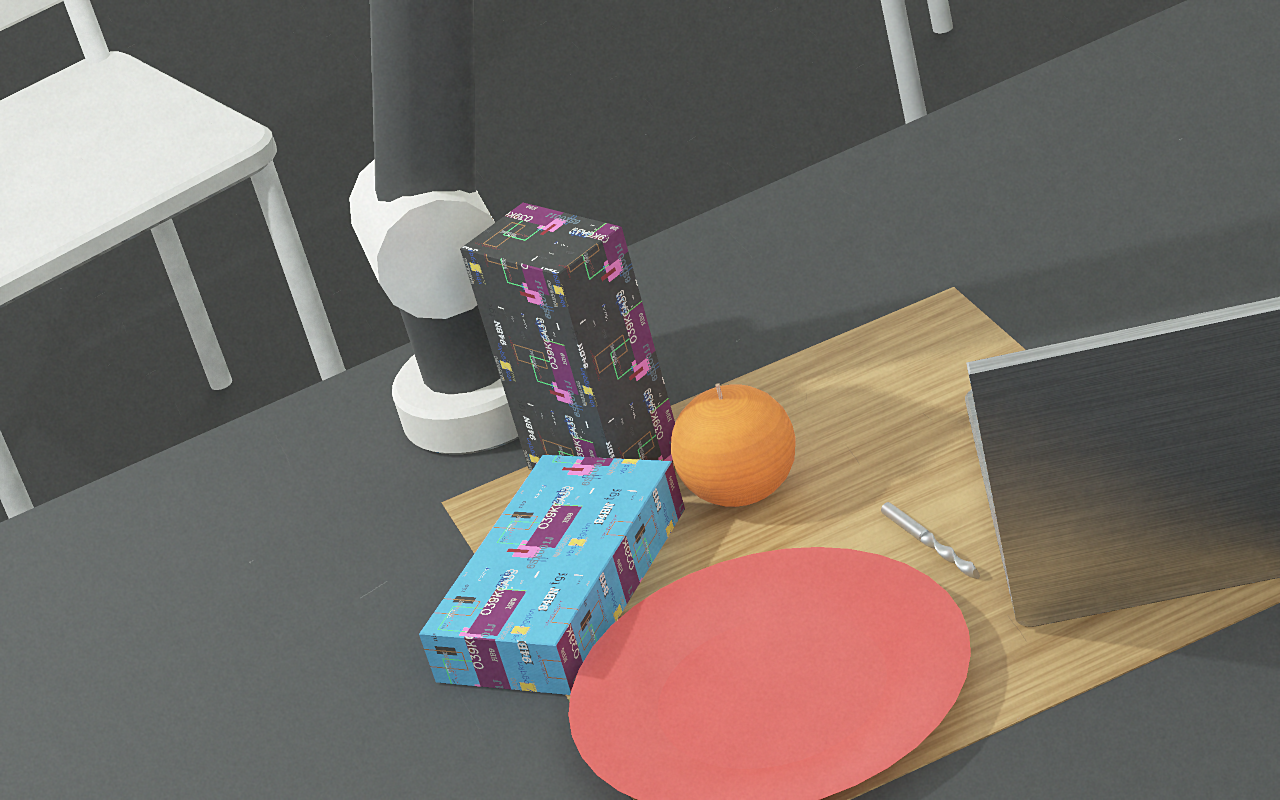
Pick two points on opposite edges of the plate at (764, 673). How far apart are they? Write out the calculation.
Actual size ≈ 22.3 cm
Endpoints: (578, 673), (966, 673)
Size in the image = 966 − 578 = 388 px
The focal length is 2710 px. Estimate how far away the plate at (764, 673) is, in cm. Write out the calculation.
Distance = focal length × actual size / size in the image = 2710 × 22.3 / 388 = 155.8 cm
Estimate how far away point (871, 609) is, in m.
1.528
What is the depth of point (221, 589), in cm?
171.5
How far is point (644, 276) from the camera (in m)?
1.919
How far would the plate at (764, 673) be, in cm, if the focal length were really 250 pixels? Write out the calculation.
Distance = focal length × actual size / size in the image = 250 × 22.3 / 388 = 14.4 cm
